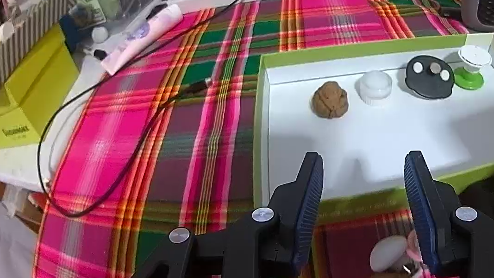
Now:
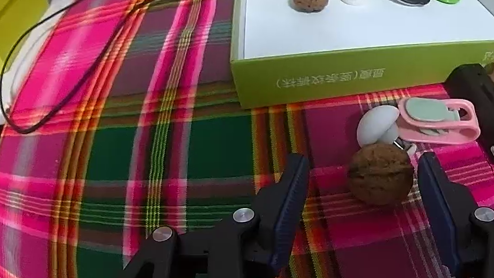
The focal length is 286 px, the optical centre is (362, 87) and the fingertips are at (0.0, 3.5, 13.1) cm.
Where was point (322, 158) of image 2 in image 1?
[340, 277]
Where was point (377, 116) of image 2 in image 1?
[388, 247]
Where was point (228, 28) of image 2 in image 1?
[253, 136]
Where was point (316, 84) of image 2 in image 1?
[336, 210]
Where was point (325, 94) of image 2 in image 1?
[344, 219]
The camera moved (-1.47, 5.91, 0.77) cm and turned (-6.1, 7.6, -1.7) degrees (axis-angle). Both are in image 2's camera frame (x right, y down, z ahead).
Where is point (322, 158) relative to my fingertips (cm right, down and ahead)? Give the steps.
Match in image 1: (340, 277)
Lens distortion: too large to triangulate
Estimated depth ≈ 13.9 cm
Right of the camera ≈ -2.0 cm
Down from the camera ≈ 3.6 cm
Offset = (right, down, depth) - fingertips = (-2.0, 3.6, 13.9) - (0.0, 3.5, 13.1) = (-2.0, 0.1, 0.8) cm
Would closing now pinch that exact spot? maybe
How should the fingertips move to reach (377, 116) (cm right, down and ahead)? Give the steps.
Match in image 1: (388, 247)
Lens distortion: too large to triangulate
Estimated depth ≈ 13.6 cm
Right of the camera = (x - centre x) * depth / focal length = (377 - 362) * 13.6 / 286 = 0.7 cm
Down from the camera = (y - centre y) * depth / focal length = (116 - 87) * 13.6 / 286 = 1.4 cm
Offset = (right, down, depth) - fingertips = (0.7, 1.4, 13.6) - (0.0, 3.5, 13.1) = (0.7, -2.1, 0.5) cm
Would closing now pinch that exact spot? no
